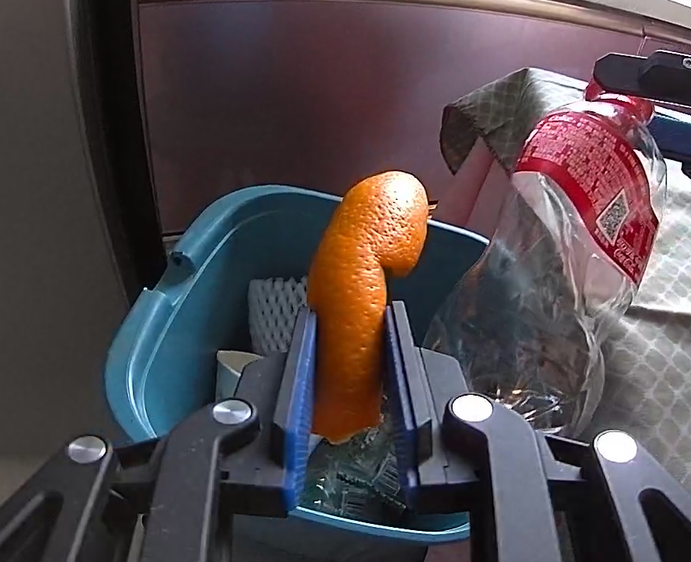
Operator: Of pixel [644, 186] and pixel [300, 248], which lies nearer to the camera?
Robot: pixel [644, 186]
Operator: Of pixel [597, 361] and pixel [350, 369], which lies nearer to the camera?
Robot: pixel [350, 369]
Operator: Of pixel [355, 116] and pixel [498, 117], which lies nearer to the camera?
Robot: pixel [498, 117]
